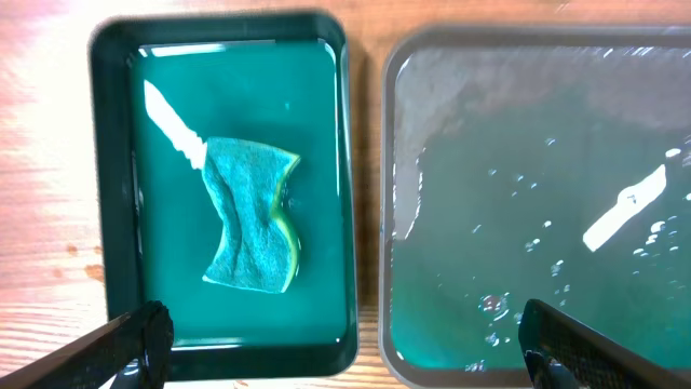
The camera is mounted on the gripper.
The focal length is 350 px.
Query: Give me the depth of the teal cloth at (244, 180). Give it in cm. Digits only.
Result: 26.0
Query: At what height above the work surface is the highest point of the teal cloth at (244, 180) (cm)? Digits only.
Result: 3.4
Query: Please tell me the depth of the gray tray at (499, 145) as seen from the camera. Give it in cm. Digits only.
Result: 29.2
